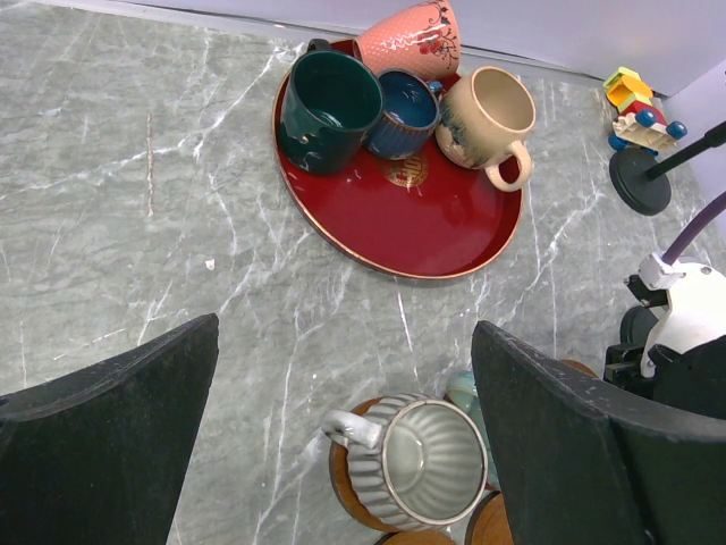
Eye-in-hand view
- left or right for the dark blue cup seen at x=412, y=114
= right
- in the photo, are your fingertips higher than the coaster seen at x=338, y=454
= Yep.
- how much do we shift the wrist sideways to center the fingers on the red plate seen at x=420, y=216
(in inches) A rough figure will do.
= right 3
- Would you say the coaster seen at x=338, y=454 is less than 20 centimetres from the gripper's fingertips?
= Nope.
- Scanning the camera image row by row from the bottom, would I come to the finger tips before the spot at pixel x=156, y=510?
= Nope.
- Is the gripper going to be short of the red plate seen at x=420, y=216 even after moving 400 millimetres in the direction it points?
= Nope.
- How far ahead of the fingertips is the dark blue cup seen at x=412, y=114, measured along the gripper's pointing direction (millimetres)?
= 374
